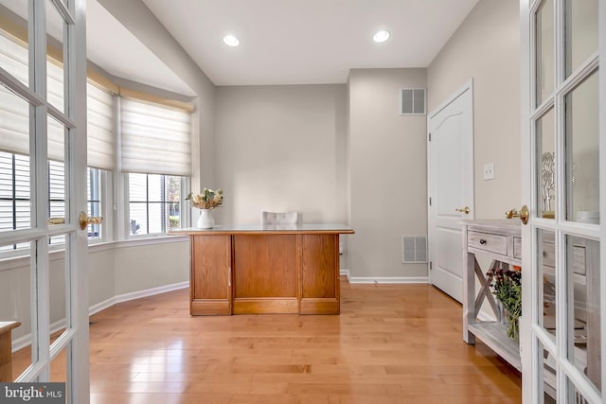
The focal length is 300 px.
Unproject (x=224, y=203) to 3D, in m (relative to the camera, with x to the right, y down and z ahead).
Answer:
(-1.14, 0.03, 4.34)

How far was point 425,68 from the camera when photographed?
3789 mm

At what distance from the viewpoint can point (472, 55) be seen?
8.87 ft

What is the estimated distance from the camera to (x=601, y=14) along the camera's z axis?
57 cm

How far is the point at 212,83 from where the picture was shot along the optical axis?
4262 millimetres

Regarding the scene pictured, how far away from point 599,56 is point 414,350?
195 centimetres

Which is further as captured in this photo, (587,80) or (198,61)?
(198,61)

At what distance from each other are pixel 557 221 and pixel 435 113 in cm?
307

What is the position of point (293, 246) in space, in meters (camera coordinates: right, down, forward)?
(-0.09, 0.41, 2.76)

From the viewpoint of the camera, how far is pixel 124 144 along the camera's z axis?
3301 mm

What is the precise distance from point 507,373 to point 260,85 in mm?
4148

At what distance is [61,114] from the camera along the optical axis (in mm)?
847

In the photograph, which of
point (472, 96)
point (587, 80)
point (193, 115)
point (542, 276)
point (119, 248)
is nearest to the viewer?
point (587, 80)

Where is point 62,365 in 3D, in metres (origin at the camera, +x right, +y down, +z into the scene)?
(-0.69, 0.47, 0.86)

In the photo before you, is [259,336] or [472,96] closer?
[259,336]

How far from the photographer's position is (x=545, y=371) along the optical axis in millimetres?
873

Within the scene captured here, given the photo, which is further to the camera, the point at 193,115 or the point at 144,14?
the point at 193,115

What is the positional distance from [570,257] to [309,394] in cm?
137

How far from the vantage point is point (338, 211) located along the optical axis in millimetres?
4340

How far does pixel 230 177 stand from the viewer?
435cm

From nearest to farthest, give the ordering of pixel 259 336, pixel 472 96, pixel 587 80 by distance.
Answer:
pixel 587 80 < pixel 259 336 < pixel 472 96

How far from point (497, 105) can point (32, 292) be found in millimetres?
2915

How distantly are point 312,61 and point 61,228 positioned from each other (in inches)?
135
